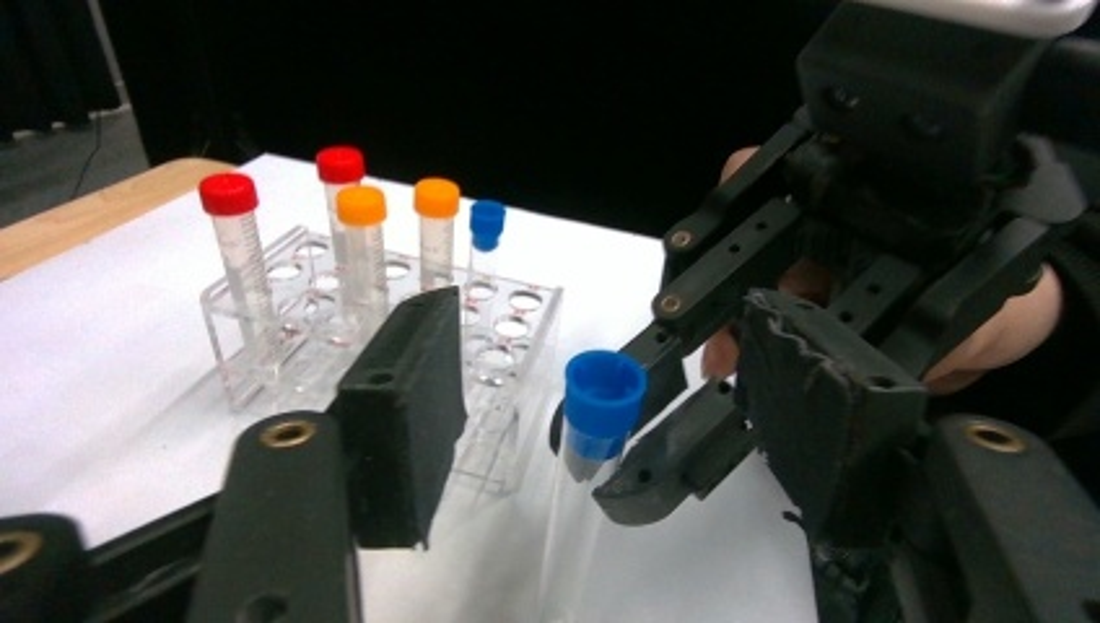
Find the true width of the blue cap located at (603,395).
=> 1.4 centimeters
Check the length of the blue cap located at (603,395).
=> 2.2 centimeters
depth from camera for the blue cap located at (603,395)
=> 11.8 centimeters
